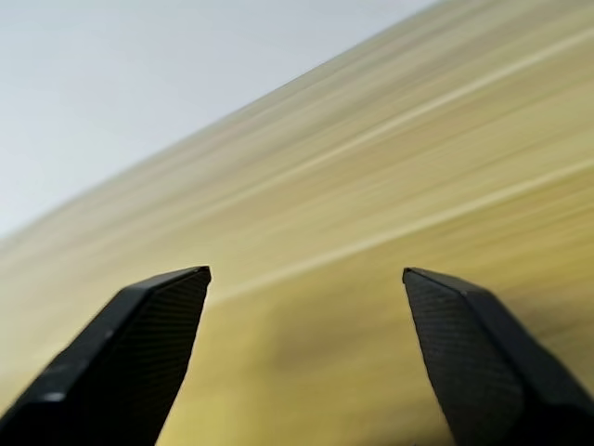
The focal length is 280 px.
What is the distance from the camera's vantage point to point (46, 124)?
1.539ft

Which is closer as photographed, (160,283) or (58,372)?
(58,372)

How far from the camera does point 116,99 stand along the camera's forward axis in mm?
452

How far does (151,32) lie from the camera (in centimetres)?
39.7

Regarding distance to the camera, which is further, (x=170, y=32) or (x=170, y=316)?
(x=170, y=32)

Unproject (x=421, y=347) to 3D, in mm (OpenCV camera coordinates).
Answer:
(37, 32, 86)

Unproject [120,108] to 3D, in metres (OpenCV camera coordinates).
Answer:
(-0.296, -0.217, 0.460)

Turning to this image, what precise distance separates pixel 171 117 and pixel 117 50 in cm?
10.8

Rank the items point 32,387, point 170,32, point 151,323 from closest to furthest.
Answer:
point 32,387
point 151,323
point 170,32

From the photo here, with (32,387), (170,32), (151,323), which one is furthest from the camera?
(170,32)

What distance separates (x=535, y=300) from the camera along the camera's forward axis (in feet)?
0.339

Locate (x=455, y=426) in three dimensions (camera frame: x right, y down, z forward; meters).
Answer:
(0.036, 0.044, 0.067)

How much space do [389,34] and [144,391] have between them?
1.566 feet

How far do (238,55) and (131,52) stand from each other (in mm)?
157

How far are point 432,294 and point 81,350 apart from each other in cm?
8.3

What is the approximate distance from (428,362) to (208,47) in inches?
19.30

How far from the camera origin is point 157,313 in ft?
0.224

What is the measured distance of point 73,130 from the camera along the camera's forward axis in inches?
18.84

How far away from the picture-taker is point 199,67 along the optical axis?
42.8cm

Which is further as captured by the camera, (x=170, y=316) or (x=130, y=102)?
(x=130, y=102)

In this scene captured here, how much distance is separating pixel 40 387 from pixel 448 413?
0.085m

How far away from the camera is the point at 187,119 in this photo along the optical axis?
47.3 cm

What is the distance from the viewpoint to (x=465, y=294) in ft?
0.218
